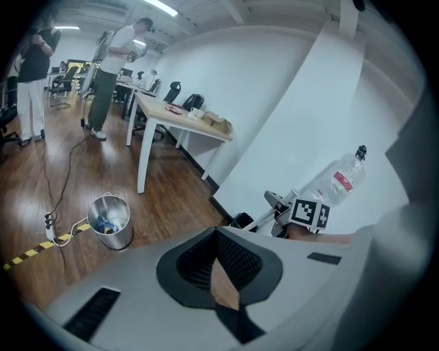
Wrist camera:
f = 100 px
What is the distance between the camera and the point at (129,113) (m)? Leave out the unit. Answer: 2.05
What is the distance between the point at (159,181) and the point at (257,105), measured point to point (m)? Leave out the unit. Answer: 1.45
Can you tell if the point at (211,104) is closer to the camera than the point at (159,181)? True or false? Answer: False
